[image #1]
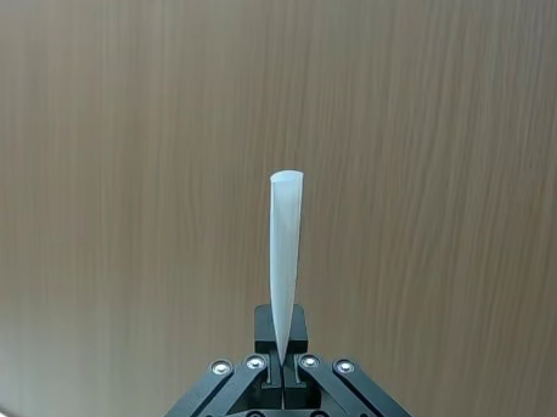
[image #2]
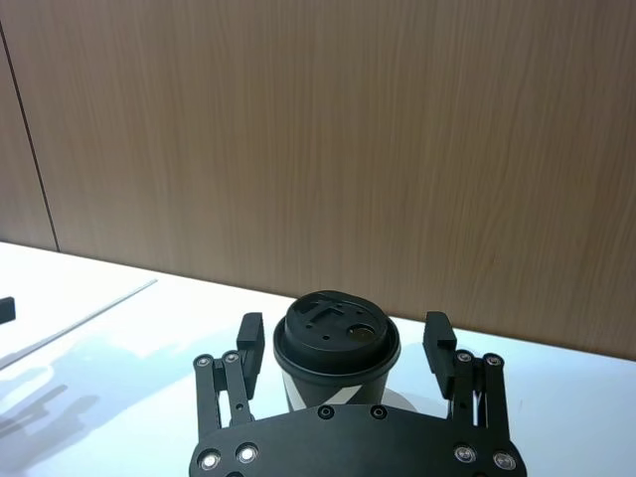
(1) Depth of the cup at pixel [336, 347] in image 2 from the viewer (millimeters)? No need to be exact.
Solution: Approximately 254mm.
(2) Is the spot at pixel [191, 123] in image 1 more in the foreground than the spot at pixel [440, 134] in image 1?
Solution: No.
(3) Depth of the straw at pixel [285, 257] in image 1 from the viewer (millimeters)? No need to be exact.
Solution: Approximately 139mm.
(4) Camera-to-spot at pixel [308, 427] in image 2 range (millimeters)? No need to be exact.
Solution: Approximately 112mm.
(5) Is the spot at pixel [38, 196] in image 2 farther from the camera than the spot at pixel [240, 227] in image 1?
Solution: Yes.
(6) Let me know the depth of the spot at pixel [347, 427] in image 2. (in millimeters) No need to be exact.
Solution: Approximately 112mm.
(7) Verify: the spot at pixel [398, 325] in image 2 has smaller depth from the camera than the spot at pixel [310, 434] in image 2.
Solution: No.
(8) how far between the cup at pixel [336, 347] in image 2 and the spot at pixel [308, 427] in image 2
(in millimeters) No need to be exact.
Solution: Approximately 144mm.
